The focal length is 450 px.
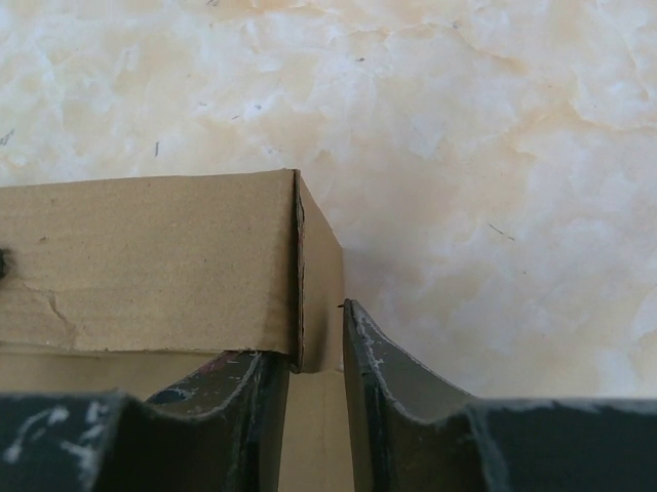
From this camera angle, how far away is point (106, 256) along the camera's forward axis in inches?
4.44

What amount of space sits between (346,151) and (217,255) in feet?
0.380

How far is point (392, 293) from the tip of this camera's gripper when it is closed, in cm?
5.6

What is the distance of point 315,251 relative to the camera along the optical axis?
0.433 feet

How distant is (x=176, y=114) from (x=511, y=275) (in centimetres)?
17.8

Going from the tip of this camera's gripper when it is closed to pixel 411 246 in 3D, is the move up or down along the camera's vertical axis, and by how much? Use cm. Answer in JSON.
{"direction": "up", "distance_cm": 2.1}

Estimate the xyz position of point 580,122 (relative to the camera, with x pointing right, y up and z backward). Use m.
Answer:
(0.110, 0.054, -0.192)

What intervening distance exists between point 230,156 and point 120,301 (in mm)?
124

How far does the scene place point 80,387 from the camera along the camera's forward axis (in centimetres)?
21.0

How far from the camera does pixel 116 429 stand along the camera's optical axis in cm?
3.3

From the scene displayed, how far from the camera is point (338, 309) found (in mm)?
170

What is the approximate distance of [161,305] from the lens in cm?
10.4

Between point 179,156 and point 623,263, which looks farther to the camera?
point 179,156

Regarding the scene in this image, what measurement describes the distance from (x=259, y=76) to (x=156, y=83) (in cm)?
5.5

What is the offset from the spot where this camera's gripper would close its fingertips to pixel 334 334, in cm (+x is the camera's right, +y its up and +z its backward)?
(0.6, -1.0, -1.0)

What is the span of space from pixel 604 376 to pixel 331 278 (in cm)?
11.8

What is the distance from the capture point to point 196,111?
22.3cm

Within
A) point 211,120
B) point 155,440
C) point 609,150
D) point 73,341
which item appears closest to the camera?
point 155,440

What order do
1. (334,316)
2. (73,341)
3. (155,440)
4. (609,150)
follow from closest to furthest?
(155,440) < (73,341) < (334,316) < (609,150)

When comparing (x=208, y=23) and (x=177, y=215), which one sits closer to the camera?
(x=177, y=215)

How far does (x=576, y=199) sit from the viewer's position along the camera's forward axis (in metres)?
0.188

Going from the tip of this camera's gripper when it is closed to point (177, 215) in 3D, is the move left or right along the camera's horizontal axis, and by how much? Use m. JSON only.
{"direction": "left", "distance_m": 0.035}

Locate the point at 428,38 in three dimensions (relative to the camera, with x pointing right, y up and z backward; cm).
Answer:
(4.7, 9.8, -20.9)

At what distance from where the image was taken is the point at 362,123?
208 millimetres

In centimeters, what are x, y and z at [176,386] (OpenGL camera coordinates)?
(-2.7, -2.5, -7.8)

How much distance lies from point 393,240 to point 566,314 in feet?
0.254

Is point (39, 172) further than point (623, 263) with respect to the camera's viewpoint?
Yes
